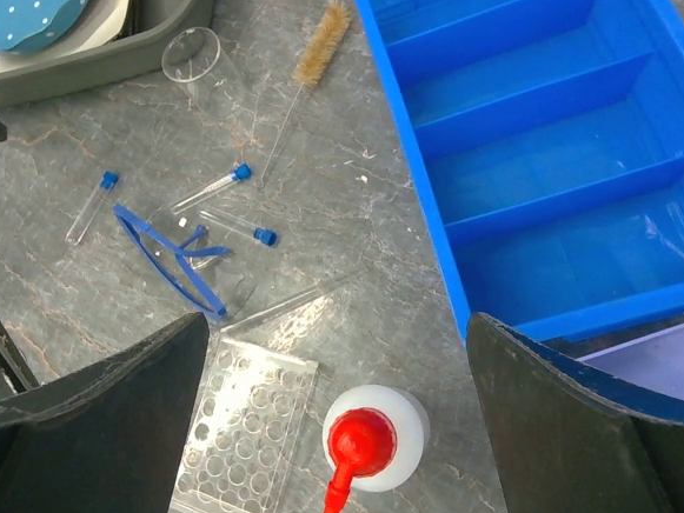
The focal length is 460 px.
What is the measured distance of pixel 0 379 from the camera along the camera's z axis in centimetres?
44.2

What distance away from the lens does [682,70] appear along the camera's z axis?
0.985 ft

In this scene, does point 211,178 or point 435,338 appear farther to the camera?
point 211,178

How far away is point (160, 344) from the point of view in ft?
0.37

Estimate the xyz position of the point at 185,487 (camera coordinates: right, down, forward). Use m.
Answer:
(-0.129, 0.190, 0.373)

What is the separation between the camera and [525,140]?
38.6cm

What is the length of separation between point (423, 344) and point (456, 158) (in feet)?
0.53

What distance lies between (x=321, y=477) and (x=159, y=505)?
0.27 meters

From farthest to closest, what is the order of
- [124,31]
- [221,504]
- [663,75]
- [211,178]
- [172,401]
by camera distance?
[124,31] > [211,178] > [221,504] > [663,75] > [172,401]

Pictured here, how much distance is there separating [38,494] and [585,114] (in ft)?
1.40

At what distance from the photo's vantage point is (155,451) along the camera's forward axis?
0.11 m

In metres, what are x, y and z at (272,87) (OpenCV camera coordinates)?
(-0.070, -0.172, 0.469)

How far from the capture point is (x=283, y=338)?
391mm

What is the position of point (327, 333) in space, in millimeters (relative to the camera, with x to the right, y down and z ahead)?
(-12, 64, 383)

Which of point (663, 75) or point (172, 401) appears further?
point (663, 75)

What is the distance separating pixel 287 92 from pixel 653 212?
0.34 m

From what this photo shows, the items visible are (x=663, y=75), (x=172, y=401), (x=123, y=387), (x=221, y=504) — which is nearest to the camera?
(x=123, y=387)

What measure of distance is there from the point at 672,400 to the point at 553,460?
0.080 ft

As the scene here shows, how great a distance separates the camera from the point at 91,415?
80mm

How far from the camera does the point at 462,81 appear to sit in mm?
416

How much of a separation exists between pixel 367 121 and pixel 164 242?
8.44 inches

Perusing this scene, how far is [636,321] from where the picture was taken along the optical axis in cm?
27.4

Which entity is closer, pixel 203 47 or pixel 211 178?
pixel 211 178
